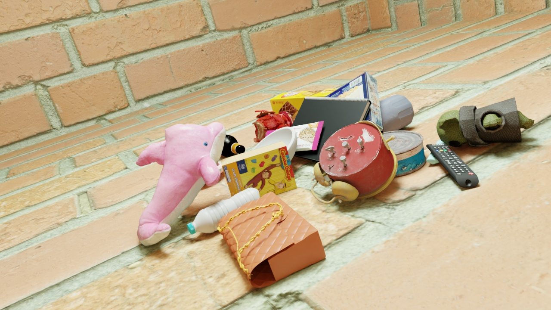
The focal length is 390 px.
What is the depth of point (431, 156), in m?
0.76
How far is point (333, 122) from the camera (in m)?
0.86
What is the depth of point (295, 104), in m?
1.05
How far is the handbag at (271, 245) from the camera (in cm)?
58.2
